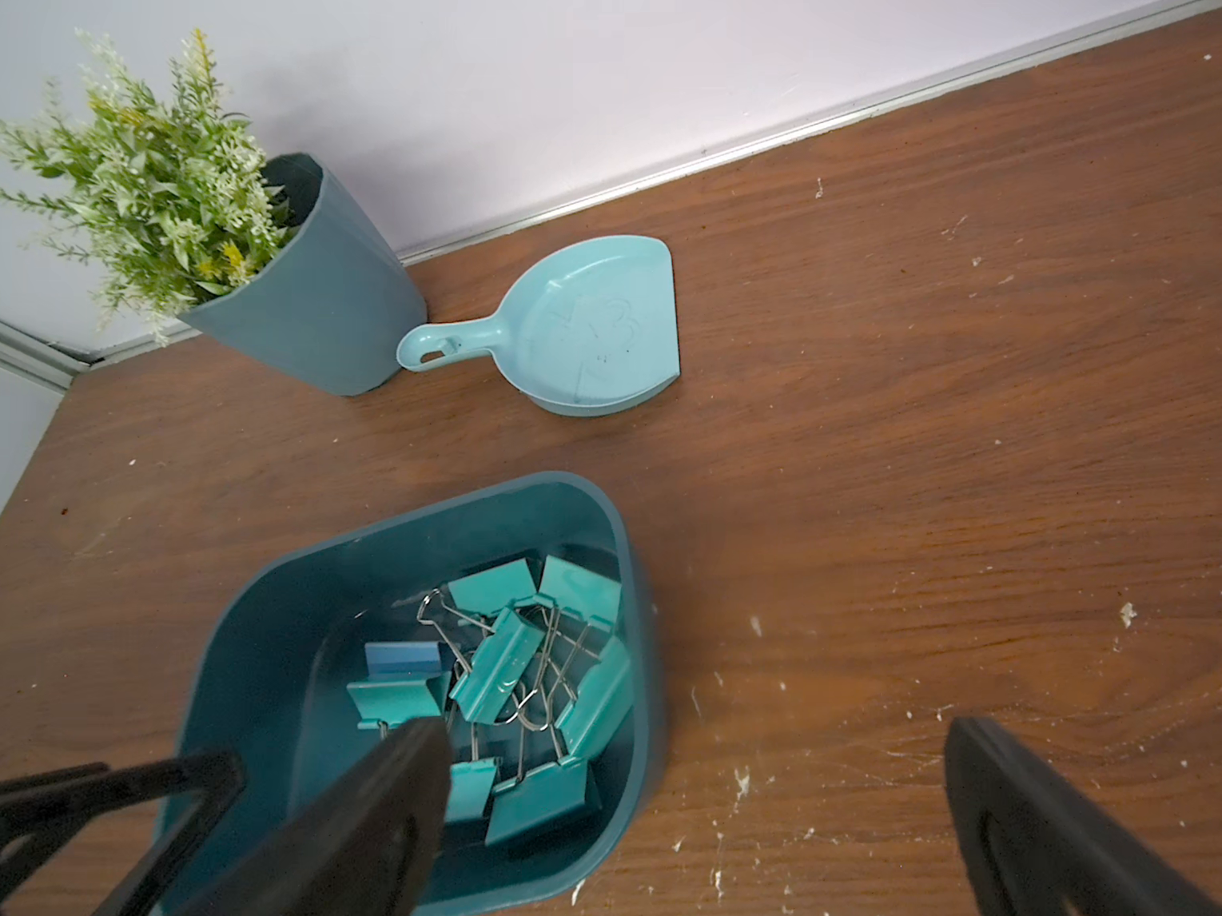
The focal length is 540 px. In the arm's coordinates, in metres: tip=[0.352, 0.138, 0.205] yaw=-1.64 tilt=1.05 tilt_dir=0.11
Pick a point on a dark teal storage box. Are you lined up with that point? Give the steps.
Dark teal storage box: at (268, 708)
Spot straight below the gripper: (786, 782)
Error right in the image ≈ -0.288 m
Error up in the image ≈ 0.032 m
Image right, in the arm's axes = (cos(yaw), sin(yaw)) = (cos(-1.64), sin(-1.64)) = (-0.069, -0.998)
Image up, in the arm's axes = (-sin(yaw), cos(yaw)) = (0.998, -0.069)
Move = error right × image right + error up × image up = -0.288 × (-0.069, -0.998) + 0.032 × (0.998, -0.069) = (0.052, 0.285) m
Target = tip + move = (0.352, 0.138) + (0.052, 0.285) = (0.404, 0.423) m
Distance to move = √(0.052² + 0.285²) = 0.290 m
Lined up (within 0.02 m)? 0.290 ≥ 0.02, so no
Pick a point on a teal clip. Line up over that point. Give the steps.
Teal clip: at (604, 698)
Spot straight below the gripper: (786, 782)
Error right in the image ≈ -0.084 m
Error up in the image ≈ 0.033 m
Image right, in the arm's axes = (cos(yaw), sin(yaw)) = (cos(-1.64), sin(-1.64)) = (-0.069, -0.998)
Image up, in the arm's axes = (-sin(yaw), cos(yaw)) = (0.998, -0.069)
Move = error right × image right + error up × image up = -0.084 × (-0.069, -0.998) + 0.033 × (0.998, -0.069) = (0.039, 0.082) m
Target = tip + move = (0.352, 0.138) + (0.039, 0.082) = (0.391, 0.220) m
Distance to move = √(0.039² + 0.082²) = 0.091 m
Lined up already (within 0.02 m)? 0.091 ≥ 0.02, so no
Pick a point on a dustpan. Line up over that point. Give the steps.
Dustpan: at (578, 335)
Spot straight below the gripper: (786, 782)
Error right in the image ≈ -0.123 m
Error up in the image ≈ 0.270 m
Image right, in the arm's axes = (cos(yaw), sin(yaw)) = (cos(-1.64), sin(-1.64)) = (-0.069, -0.998)
Image up, in the arm's axes = (-sin(yaw), cos(yaw)) = (0.998, -0.069)
Move = error right × image right + error up × image up = -0.123 × (-0.069, -0.998) + 0.270 × (0.998, -0.069) = (0.278, 0.104) m
Target = tip + move = (0.352, 0.138) + (0.278, 0.104) = (0.630, 0.242) m
Distance to move = √(0.278² + 0.104²) = 0.297 m
Lined up already (within 0.02 m)? 0.297 ≥ 0.02, so no
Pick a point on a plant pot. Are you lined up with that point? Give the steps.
Plant pot: at (322, 315)
Spot straight below the gripper: (786, 782)
Error right in the image ≈ -0.279 m
Error up in the image ≈ 0.257 m
Image right, in the arm's axes = (cos(yaw), sin(yaw)) = (cos(-1.64), sin(-1.64)) = (-0.069, -0.998)
Image up, in the arm's axes = (-sin(yaw), cos(yaw)) = (0.998, -0.069)
Move = error right × image right + error up × image up = -0.279 × (-0.069, -0.998) + 0.257 × (0.998, -0.069) = (0.276, 0.261) m
Target = tip + move = (0.352, 0.138) + (0.276, 0.261) = (0.628, 0.399) m
Distance to move = √(0.276² + 0.261²) = 0.380 m
Lined up (within 0.02 m)? 0.380 ≥ 0.02, so no
